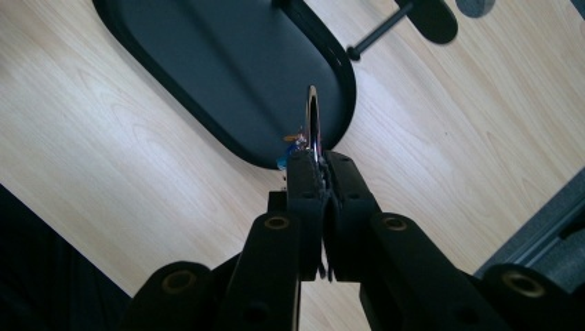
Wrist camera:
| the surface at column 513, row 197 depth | 0.36m |
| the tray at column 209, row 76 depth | 0.31m |
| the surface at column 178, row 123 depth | 0.32m |
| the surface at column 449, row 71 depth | 0.34m |
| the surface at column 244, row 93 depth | 0.32m |
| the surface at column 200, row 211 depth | 0.33m |
